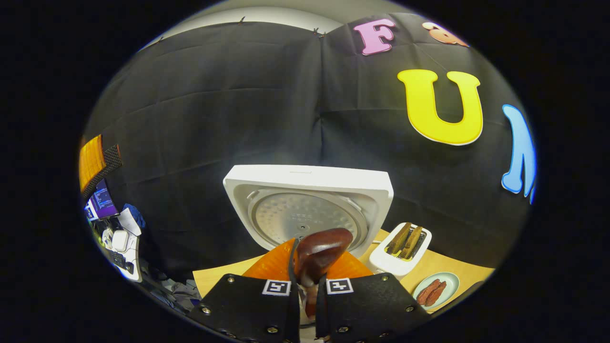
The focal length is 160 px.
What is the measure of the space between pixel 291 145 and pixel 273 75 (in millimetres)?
457

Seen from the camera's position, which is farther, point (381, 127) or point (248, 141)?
point (248, 141)

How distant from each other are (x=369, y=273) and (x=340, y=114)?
26.18 inches

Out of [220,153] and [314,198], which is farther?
[220,153]

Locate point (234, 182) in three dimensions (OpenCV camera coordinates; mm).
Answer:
(-89, 12, 175)

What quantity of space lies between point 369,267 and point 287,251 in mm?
250

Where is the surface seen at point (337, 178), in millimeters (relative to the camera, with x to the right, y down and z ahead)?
(33, 5, 158)

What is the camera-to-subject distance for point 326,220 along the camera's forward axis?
0.185 m

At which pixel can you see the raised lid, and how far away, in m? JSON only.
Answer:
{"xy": [307, 202], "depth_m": 0.177}

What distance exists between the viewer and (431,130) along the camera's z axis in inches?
12.84

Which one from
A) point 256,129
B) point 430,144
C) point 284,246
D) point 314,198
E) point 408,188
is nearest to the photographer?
point 284,246

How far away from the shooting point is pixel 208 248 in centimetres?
67.1

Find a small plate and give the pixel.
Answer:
[452,283]

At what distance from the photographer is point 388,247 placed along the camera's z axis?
0.894 feet

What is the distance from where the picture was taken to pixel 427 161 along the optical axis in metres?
0.363

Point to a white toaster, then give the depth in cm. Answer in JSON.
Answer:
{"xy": [399, 252], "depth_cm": 25.4}

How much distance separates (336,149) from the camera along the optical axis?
2.226 ft

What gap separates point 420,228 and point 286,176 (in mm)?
319

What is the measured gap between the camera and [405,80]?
0.335 metres

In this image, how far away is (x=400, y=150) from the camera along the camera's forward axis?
438 millimetres
